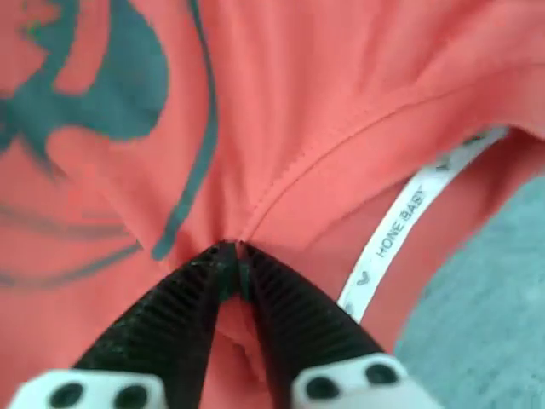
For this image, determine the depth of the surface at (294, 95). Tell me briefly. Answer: About 13.0 cm.
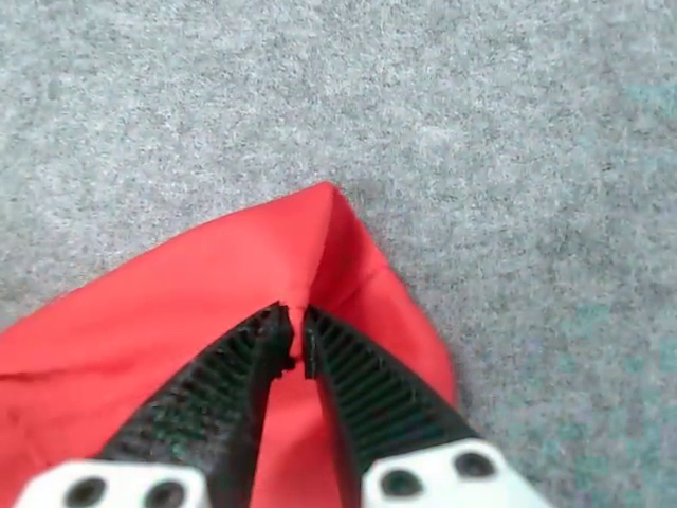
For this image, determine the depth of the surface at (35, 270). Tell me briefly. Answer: About 16.9 cm.
